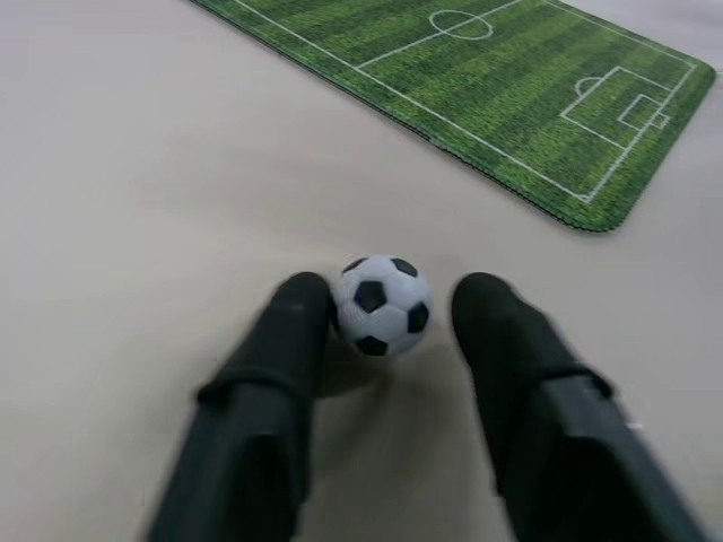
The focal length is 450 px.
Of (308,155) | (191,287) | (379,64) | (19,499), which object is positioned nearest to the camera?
(19,499)

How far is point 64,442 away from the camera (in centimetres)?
8.1

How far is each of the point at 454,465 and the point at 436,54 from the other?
0.170 meters

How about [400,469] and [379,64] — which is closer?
[400,469]

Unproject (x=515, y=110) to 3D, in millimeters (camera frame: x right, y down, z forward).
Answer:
(59, -63, 171)

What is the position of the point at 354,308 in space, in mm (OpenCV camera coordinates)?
(-2, 8, 100)

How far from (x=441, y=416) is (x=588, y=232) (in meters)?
0.080

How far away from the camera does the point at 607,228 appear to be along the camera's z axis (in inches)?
5.36

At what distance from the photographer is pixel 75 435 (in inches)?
3.23

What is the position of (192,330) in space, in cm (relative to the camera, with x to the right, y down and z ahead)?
(-3.7, 1.3, 9.7)

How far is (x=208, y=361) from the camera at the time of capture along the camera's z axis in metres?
0.093

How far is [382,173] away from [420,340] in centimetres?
6.1

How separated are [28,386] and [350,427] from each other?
64 mm

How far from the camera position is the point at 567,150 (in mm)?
158

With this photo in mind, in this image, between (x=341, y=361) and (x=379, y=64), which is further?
(x=379, y=64)

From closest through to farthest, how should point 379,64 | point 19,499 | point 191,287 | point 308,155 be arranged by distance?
point 19,499, point 191,287, point 308,155, point 379,64

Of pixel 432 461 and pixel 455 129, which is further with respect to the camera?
pixel 455 129

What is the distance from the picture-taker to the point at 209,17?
0.191 metres

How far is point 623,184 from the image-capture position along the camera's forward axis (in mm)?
150

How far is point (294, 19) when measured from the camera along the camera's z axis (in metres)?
0.197

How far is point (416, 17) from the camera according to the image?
21.5 cm

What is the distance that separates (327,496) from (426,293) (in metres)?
0.048

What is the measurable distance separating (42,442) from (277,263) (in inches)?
2.28
